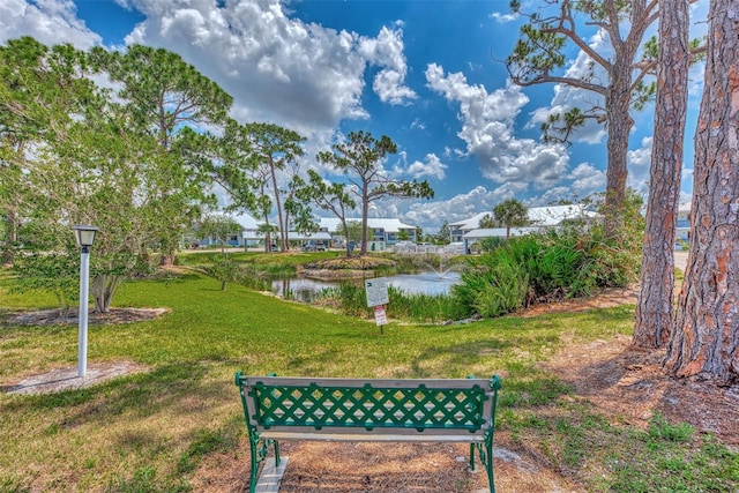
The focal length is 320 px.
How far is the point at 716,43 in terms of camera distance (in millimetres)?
2812

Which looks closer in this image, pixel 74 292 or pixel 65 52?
pixel 74 292

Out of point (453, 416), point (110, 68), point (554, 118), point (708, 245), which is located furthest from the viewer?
point (110, 68)

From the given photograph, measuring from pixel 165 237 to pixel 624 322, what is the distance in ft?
29.7

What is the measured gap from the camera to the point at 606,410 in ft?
8.82

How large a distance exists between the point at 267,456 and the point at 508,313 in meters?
6.62

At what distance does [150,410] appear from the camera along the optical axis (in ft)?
9.75

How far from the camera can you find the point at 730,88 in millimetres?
2695

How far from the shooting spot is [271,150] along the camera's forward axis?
28.5 meters

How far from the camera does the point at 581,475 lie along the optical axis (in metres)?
1.97

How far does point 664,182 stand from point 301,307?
870cm

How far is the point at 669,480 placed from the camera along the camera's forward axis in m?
1.85

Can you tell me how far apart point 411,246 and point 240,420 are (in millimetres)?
31737

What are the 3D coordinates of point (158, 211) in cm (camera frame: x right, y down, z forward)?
(-441, -73, 661)

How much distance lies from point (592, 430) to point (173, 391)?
12.9ft

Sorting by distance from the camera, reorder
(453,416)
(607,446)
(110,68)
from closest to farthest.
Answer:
(453,416), (607,446), (110,68)

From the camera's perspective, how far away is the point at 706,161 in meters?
2.82

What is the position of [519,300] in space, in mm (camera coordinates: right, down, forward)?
(3571, 1296, 7539)

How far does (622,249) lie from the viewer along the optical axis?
7.43m

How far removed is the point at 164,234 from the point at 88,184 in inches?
61.4

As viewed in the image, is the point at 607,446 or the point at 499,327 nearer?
the point at 607,446

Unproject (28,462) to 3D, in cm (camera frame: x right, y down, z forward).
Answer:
(-241, 152, 223)

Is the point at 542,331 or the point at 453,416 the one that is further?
the point at 542,331
